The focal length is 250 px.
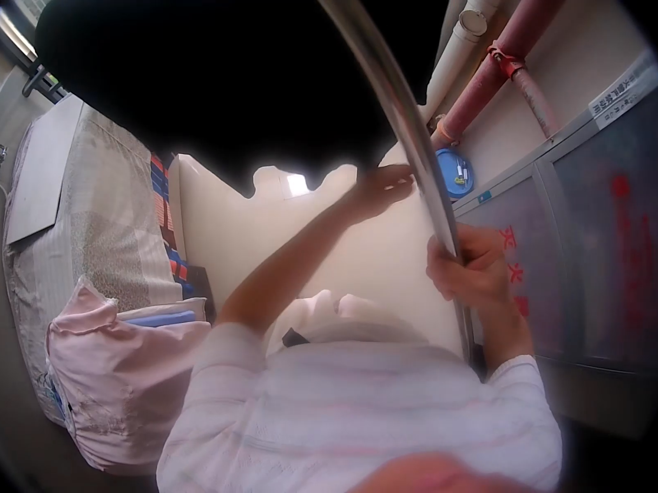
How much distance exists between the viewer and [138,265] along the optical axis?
1.974 feet

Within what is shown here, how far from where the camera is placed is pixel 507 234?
72.2 cm

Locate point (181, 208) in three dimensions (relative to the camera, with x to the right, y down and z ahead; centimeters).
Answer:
(-77.7, -19.7, 117.2)

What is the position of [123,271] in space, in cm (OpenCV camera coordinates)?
(-55.9, 7.6, 52.2)

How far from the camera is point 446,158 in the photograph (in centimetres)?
106.2

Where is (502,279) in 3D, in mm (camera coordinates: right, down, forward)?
(155, 31, 186)

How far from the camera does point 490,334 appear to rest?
0.770 ft

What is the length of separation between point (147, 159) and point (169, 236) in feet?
1.136

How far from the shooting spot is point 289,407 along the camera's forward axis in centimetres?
18.0

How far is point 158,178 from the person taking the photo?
90.9 cm

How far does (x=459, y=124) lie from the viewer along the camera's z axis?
0.922m

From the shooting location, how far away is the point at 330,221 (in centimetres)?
34.8

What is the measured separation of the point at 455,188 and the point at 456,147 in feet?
0.723

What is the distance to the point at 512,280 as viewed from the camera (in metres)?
0.731
